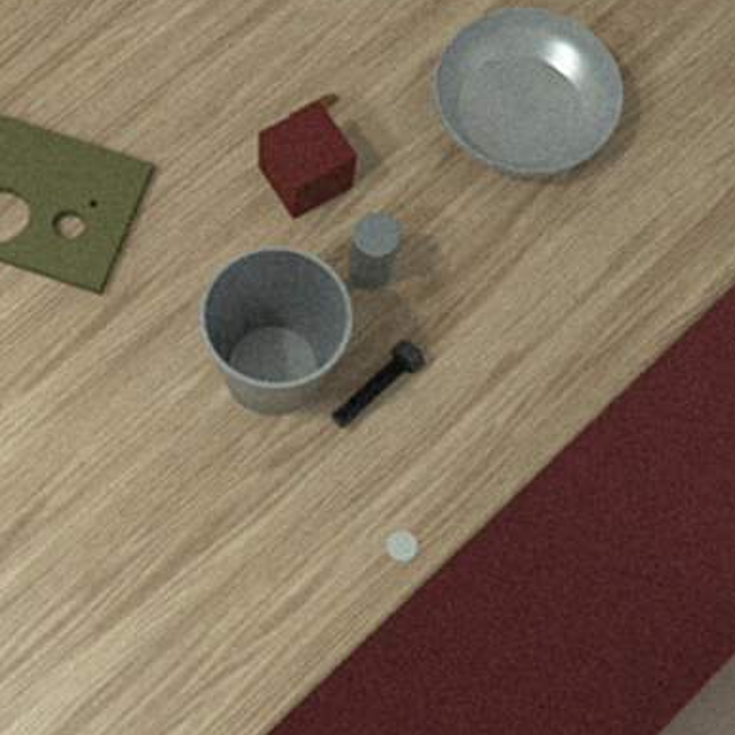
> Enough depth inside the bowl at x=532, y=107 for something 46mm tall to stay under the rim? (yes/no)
no
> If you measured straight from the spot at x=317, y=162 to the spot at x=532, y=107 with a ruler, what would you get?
166mm
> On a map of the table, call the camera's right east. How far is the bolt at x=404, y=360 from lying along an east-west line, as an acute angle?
45°
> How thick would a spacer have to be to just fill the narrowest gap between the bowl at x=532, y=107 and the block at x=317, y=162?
66mm
